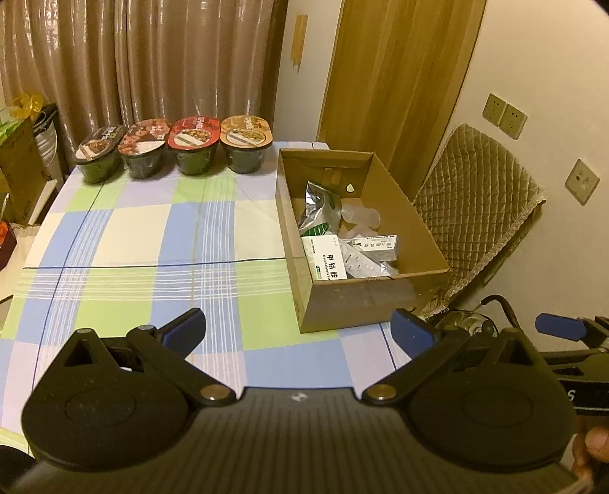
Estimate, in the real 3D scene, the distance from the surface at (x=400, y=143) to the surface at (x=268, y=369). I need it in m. 0.886 metres
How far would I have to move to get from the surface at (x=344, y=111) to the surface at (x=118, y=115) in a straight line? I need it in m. 1.309 metres
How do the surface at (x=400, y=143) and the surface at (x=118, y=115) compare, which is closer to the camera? The surface at (x=400, y=143)
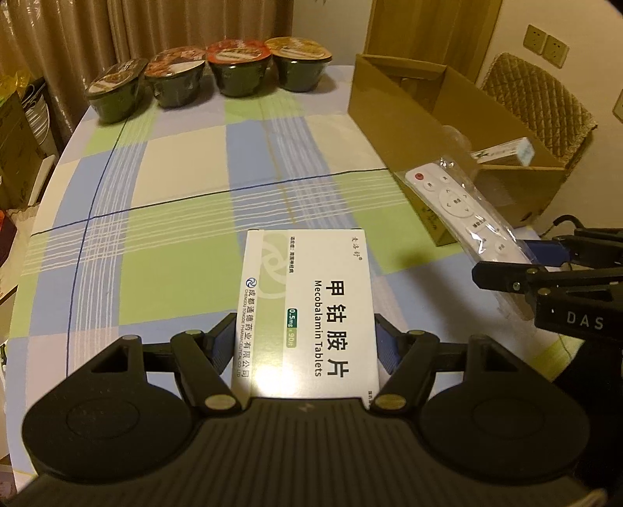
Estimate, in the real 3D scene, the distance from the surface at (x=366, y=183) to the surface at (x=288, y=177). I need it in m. 0.112 metres
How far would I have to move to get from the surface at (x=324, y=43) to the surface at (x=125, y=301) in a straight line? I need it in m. 1.094 metres
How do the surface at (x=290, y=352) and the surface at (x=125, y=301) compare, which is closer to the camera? The surface at (x=290, y=352)
